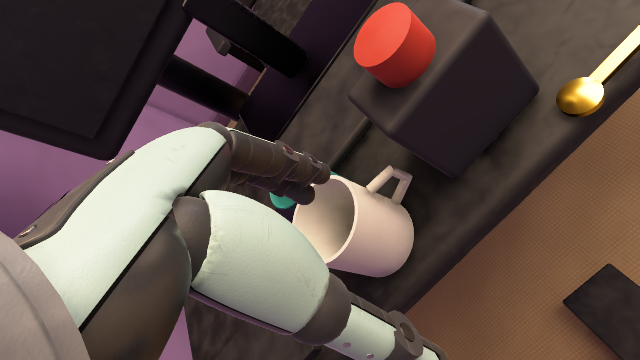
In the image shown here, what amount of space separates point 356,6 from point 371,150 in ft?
0.899

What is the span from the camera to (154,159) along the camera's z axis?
0.084 metres

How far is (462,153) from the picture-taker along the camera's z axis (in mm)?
390

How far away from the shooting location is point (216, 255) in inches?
2.93

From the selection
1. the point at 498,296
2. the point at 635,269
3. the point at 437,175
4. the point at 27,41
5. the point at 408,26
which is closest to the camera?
the point at 408,26

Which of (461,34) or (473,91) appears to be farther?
(473,91)

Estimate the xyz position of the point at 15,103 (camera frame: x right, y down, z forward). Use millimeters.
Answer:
(-447, -112, 538)

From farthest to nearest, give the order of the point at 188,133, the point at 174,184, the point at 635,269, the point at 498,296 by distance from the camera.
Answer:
the point at 498,296 > the point at 635,269 > the point at 188,133 > the point at 174,184

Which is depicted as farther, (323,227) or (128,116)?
(128,116)

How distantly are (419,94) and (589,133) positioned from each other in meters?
0.186

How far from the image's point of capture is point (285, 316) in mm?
83

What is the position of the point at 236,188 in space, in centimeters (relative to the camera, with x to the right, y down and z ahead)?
(-17.7, 1.8, 77.5)

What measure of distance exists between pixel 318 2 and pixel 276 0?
2.576ft

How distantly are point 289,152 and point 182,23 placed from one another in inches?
20.58

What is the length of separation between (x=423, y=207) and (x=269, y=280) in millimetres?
388

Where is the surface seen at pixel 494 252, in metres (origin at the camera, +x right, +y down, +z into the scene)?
(0.523, 0.217, 1.099)

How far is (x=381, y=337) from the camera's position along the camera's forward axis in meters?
0.098

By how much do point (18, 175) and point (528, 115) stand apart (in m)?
1.597

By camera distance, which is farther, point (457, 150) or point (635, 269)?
point (635, 269)

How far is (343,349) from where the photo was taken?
0.097 metres

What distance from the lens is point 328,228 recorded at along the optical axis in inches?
18.54

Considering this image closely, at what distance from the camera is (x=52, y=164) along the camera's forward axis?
4.784ft

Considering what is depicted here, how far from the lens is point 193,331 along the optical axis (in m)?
0.727
